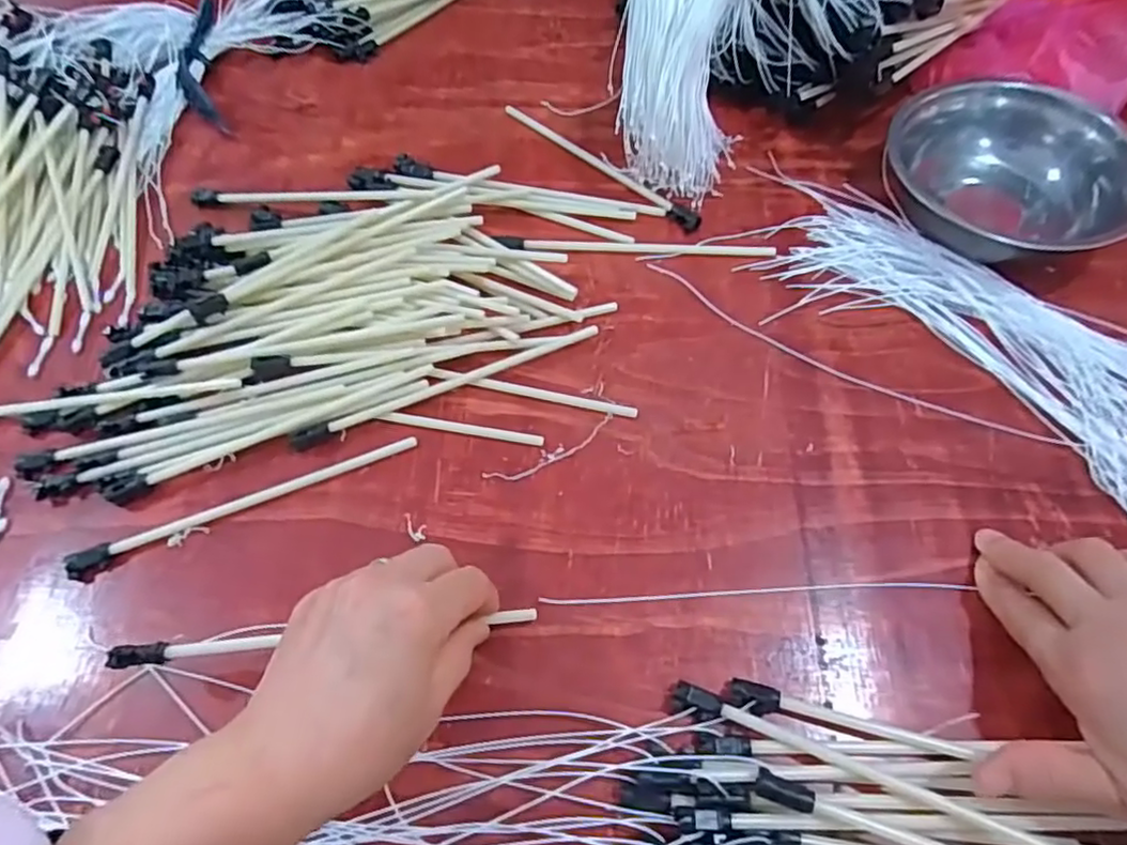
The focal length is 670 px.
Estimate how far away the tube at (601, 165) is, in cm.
52.2
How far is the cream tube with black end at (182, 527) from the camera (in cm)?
39.0
